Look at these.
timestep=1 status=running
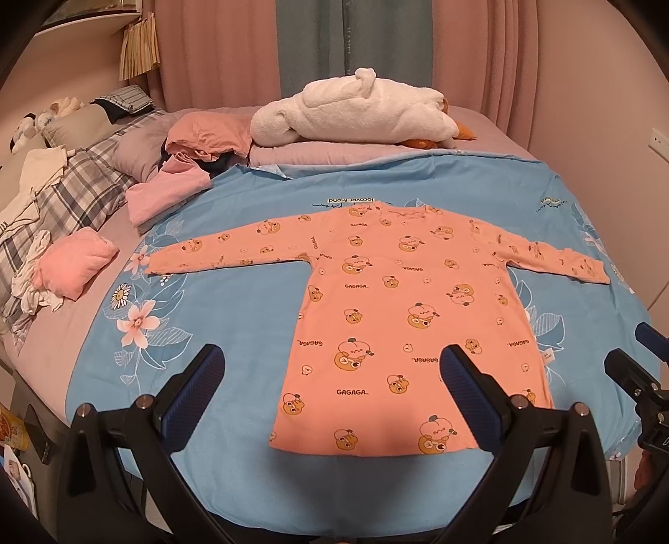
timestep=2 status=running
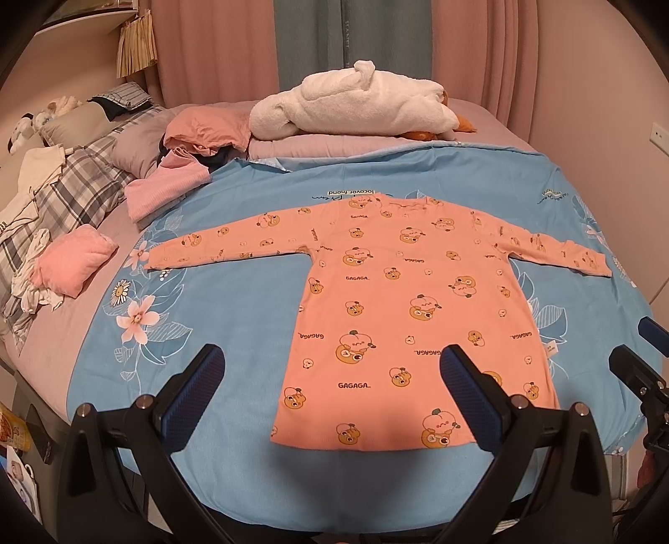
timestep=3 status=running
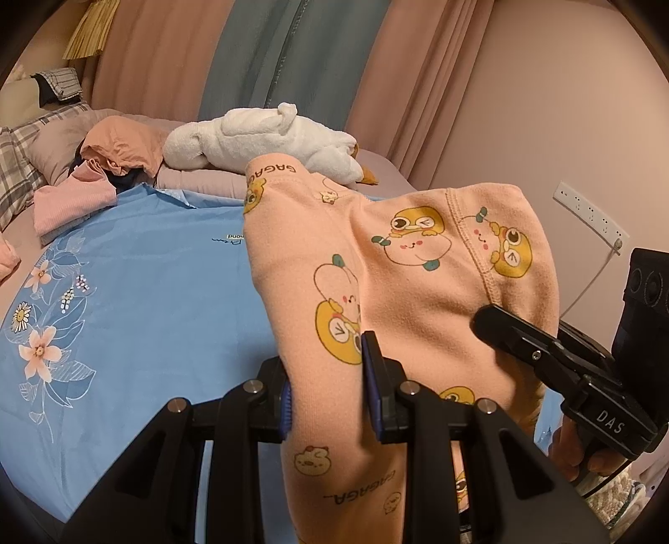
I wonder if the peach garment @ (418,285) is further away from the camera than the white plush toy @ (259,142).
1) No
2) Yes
1

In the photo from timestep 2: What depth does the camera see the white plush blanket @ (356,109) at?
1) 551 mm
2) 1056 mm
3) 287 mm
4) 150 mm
1

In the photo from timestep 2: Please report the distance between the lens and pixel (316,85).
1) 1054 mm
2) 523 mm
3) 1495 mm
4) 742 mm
2

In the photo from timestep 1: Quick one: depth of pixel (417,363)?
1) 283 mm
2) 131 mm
1

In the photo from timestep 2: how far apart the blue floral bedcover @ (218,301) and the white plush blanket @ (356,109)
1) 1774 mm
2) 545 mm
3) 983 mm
2

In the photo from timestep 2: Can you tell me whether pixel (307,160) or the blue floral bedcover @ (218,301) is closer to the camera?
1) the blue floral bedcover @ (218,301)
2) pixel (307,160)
1

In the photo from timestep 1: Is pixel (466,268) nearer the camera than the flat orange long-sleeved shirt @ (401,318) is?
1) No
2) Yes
1

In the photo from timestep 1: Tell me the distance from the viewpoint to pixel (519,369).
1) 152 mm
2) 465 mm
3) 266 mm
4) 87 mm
3

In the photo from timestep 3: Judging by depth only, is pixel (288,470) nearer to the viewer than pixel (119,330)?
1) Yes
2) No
1

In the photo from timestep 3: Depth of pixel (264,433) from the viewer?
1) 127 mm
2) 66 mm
2

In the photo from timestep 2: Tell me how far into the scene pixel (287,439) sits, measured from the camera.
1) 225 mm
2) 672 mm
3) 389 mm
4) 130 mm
1

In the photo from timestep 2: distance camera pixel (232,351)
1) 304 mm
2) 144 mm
1

